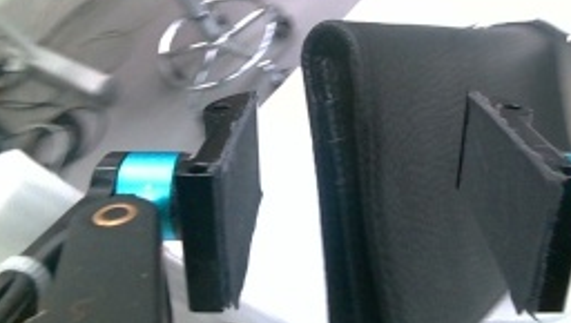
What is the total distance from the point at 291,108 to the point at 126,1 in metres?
1.55

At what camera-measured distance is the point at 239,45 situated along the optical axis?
4.429ft

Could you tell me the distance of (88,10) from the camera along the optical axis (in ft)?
5.89

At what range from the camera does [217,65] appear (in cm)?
132.6

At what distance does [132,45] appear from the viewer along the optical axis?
63.13 inches

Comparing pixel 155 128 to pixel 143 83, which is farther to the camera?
pixel 143 83

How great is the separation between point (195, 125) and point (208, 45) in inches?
8.64

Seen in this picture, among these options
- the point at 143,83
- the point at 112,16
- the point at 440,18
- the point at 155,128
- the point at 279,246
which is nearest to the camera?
the point at 279,246

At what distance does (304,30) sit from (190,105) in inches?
15.15

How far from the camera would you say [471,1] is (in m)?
0.39

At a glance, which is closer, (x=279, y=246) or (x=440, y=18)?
(x=279, y=246)

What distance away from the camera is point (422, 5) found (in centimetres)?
41.5

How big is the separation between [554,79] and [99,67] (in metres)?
1.59

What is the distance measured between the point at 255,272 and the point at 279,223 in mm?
37

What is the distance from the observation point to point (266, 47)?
1.29m

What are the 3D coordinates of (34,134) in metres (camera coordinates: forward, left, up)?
(1.496, 0.747, 0.083)

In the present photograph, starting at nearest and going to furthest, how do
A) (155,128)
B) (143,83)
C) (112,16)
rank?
(155,128) < (143,83) < (112,16)

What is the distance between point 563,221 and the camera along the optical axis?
0.07 meters

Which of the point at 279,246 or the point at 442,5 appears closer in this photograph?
the point at 279,246

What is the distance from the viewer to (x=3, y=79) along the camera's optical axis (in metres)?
1.73

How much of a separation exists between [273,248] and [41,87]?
1579mm

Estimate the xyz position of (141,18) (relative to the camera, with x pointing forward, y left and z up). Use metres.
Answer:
(1.659, 0.489, 0.489)

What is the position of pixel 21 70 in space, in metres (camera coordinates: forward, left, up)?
(1.705, 0.905, 0.317)
